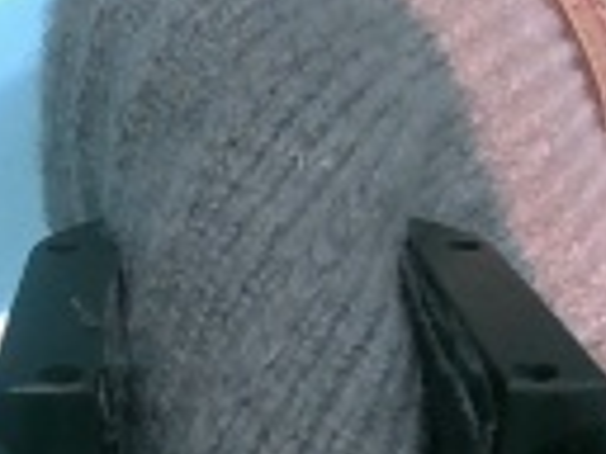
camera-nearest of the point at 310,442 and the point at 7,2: The point at 310,442.
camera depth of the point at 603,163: 13.7cm.
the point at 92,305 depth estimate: 8.8cm.
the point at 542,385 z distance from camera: 7.8cm.
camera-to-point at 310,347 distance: 9.1cm.
